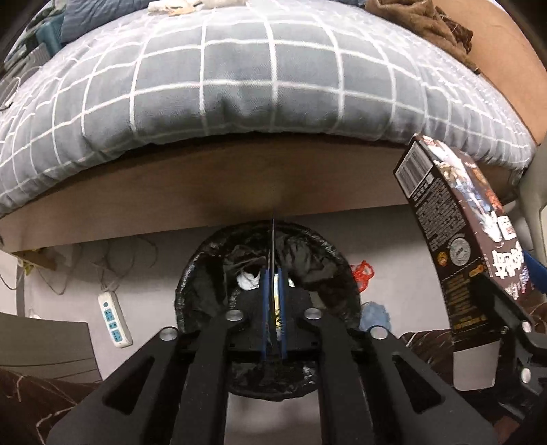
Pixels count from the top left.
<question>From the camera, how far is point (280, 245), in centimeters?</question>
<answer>36.5 cm</answer>
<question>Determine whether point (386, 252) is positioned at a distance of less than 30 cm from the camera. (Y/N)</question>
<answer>N</answer>
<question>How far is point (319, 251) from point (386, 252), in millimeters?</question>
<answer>384 mm</answer>
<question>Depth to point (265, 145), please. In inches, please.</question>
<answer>7.1 in</answer>
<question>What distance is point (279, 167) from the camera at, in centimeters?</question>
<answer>21.6 cm</answer>
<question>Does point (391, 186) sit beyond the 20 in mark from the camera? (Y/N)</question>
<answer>N</answer>
